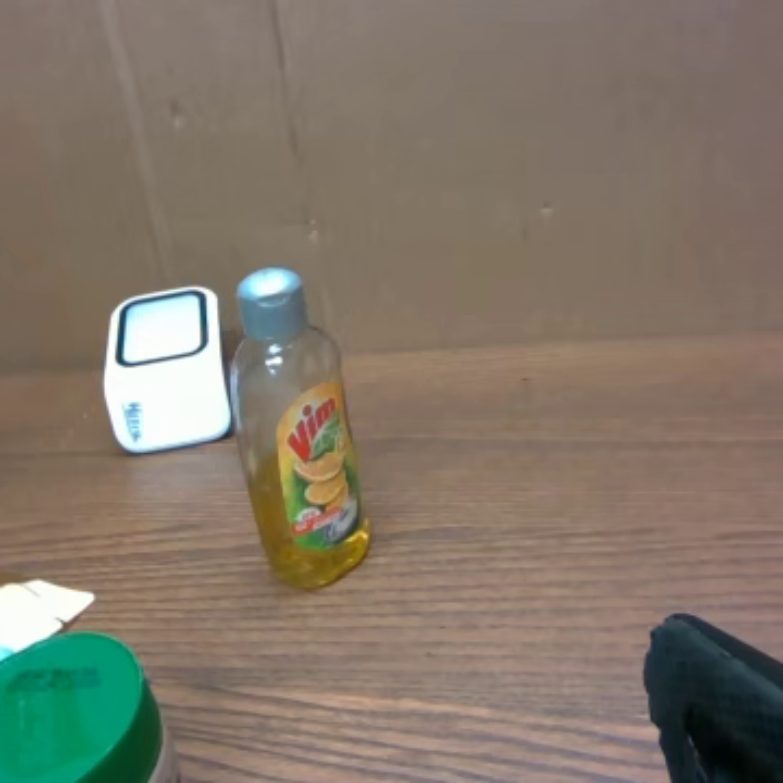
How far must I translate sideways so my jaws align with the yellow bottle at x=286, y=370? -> left 1.3 cm
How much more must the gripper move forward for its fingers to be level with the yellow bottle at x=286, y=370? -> 23.2 cm
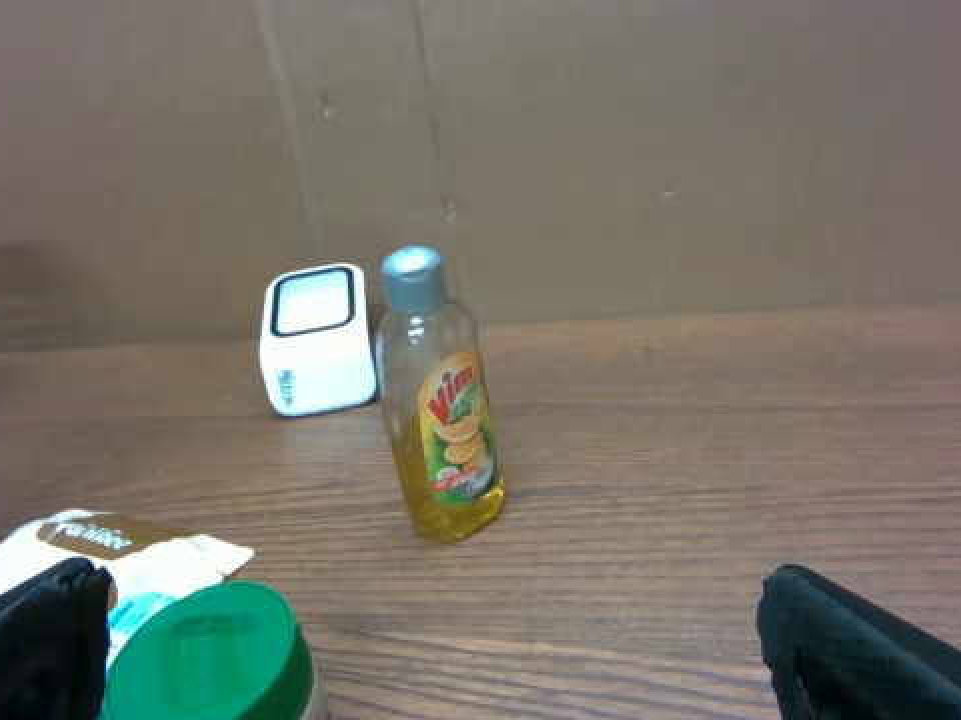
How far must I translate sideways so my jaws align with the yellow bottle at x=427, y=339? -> left 1.3 cm
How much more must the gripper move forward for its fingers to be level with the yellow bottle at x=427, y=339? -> 23.2 cm
